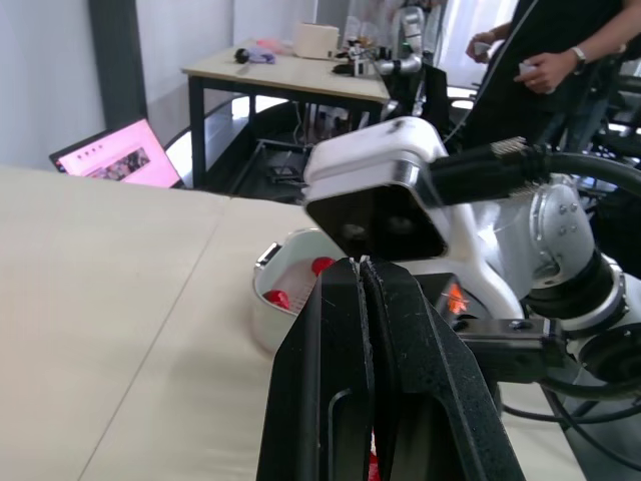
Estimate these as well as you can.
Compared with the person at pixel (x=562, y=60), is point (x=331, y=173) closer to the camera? Yes.
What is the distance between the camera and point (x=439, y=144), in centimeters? Roughly 13.1 cm.
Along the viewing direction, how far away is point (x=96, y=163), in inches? I'd say 33.9 in.
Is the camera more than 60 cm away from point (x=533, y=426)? No.
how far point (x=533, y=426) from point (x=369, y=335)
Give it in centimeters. 38.4 cm or so.
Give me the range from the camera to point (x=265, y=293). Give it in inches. Close to 14.8 in.
